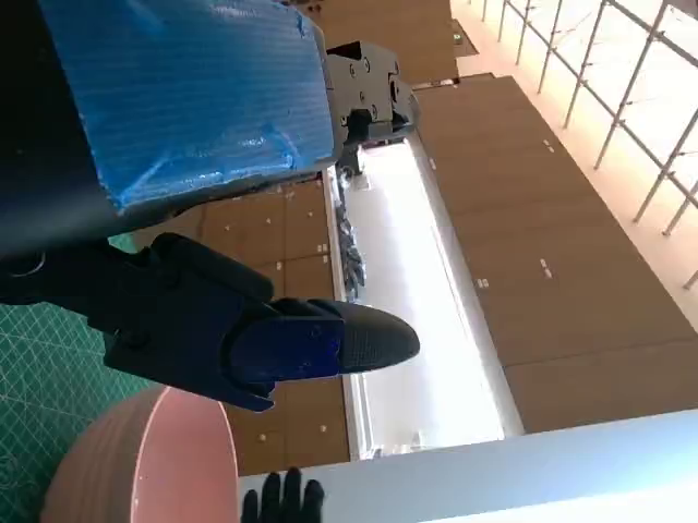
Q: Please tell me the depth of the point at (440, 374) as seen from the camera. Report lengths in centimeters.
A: Approximately 205.5cm
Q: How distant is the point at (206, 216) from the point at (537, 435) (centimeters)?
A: Approximately 227.3cm
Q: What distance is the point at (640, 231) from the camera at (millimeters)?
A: Approximately 2478mm
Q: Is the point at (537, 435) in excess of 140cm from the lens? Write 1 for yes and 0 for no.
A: 0
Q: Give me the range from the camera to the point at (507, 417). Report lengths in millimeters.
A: Approximately 1767mm
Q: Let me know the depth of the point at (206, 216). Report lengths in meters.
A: Approximately 2.698m
